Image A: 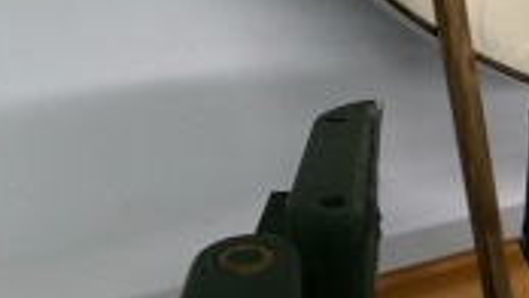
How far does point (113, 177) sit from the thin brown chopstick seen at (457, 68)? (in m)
0.07 m.

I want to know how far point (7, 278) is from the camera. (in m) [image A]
0.13 m.

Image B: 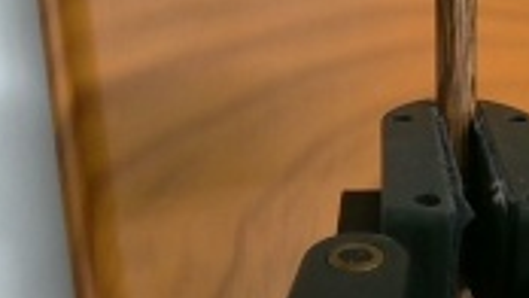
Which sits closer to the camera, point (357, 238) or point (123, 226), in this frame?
Point (357, 238).

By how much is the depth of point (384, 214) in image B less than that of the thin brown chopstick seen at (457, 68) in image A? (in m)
0.04 m.

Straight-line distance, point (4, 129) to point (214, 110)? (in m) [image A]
0.04 m.

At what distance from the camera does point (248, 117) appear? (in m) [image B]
0.14 m.

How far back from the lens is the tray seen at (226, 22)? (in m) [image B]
0.14 m.

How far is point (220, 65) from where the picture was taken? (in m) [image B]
0.14 m.

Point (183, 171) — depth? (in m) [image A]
0.14 m.

